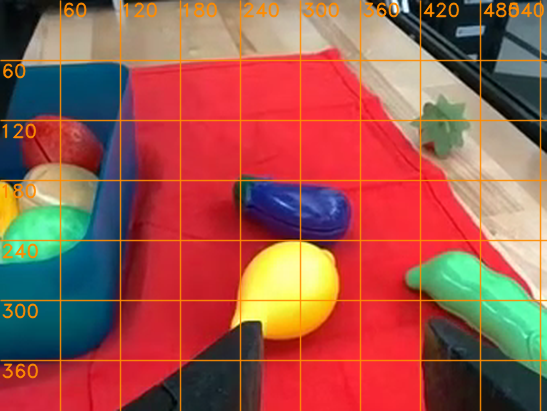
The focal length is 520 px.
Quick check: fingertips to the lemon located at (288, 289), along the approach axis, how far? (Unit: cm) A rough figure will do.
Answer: Around 11 cm.
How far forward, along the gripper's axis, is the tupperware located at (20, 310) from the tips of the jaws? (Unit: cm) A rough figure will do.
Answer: Around 9 cm.
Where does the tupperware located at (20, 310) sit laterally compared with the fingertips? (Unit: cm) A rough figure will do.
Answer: Left: 12 cm.
